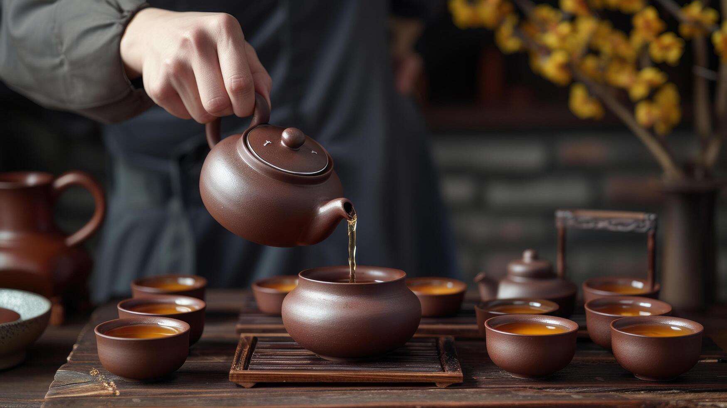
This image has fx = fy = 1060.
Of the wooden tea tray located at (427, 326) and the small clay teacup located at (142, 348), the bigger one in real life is the wooden tea tray.
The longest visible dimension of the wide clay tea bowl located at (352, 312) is 0.102 m.
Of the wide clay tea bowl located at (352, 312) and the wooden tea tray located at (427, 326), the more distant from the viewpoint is the wooden tea tray.
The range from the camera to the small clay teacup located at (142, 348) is 0.753 m.
